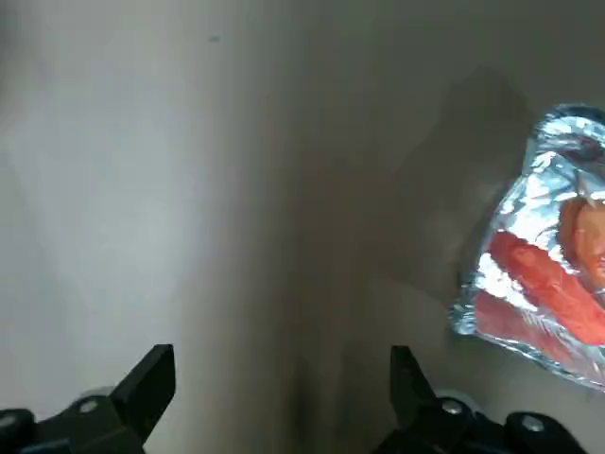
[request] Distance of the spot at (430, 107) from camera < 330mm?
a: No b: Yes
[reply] b
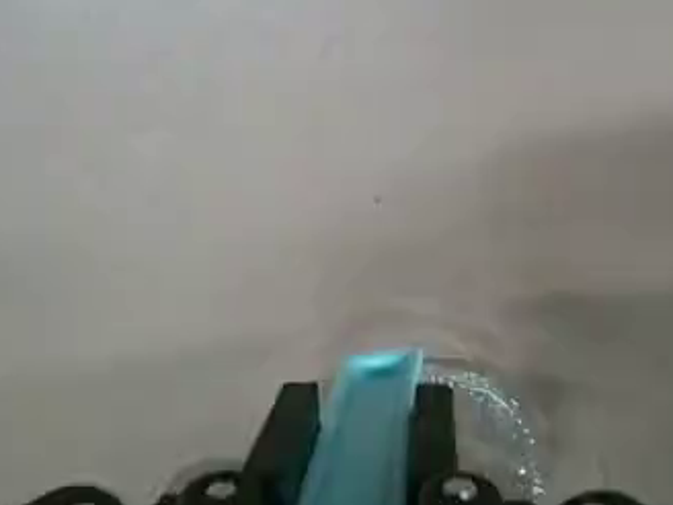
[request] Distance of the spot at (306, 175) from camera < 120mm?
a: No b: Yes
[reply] a
